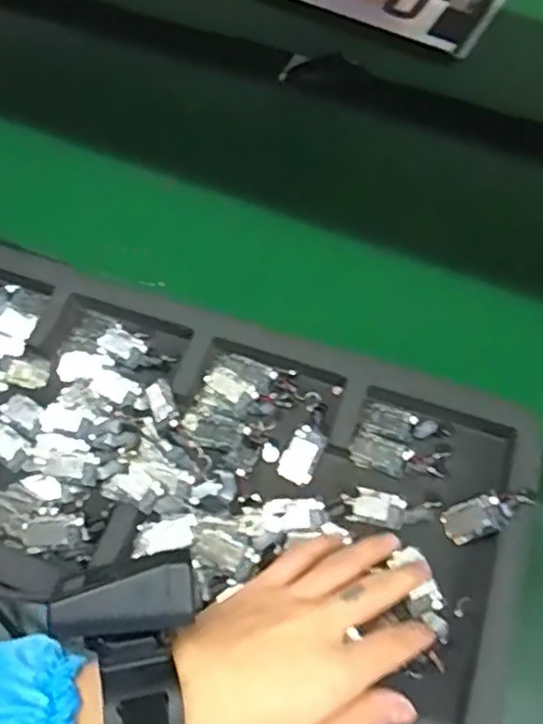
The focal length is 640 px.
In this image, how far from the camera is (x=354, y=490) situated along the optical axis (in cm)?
43.5

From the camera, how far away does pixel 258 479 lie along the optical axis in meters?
0.44

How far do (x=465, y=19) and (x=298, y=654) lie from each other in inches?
27.11

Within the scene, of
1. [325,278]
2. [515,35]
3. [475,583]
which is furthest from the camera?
[515,35]

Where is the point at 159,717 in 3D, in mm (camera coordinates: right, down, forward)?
(-51, 160, 297)

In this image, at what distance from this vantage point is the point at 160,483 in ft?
1.43

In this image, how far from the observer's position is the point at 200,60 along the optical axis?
2.242 feet

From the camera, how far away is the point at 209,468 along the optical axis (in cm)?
44.1

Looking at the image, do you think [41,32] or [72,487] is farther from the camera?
[41,32]

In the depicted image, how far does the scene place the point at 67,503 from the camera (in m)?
0.43

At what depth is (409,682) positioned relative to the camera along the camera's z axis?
0.39m

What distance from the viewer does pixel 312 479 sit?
438 millimetres

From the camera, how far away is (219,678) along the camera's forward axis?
0.32 m

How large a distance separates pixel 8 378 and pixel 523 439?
0.36 m

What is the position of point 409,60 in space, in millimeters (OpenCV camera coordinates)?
(151, -330, 690)

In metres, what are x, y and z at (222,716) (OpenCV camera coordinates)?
(-0.023, 0.166, 0.311)

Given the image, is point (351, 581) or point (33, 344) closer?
point (351, 581)

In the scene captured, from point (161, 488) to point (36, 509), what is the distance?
8.4 cm

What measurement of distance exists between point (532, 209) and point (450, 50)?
21.6cm

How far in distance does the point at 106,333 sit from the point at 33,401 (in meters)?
0.07

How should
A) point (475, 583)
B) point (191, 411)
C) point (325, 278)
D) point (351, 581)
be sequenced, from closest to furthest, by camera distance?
1. point (351, 581)
2. point (475, 583)
3. point (191, 411)
4. point (325, 278)

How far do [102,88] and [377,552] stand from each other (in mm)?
605

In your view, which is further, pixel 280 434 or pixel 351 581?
pixel 280 434
